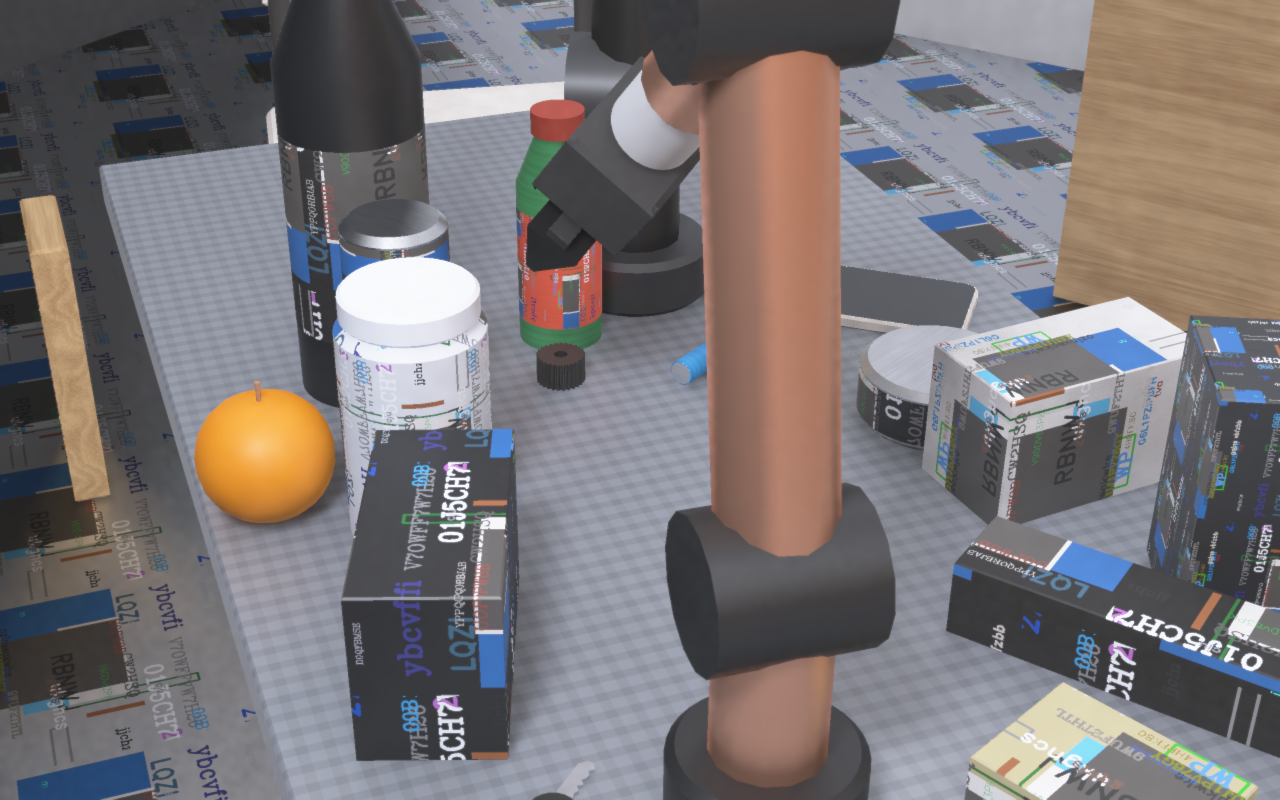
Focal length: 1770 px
(1) Depth order question: does the box located at (434, 597) come after the gear located at (560, 366) going away from the camera? Reply YES or NO.
Solution: NO
(2) Is pixel (771, 478) less than 30 cm from the camera? Reply YES or NO.
Solution: NO
(3) I'm trying to tell which is farther from the camera, pixel (259, 418) or pixel (43, 609). Answer in a sentence.
Solution: Of pixel (259, 418) and pixel (43, 609), the one with the larger depth is pixel (43, 609).
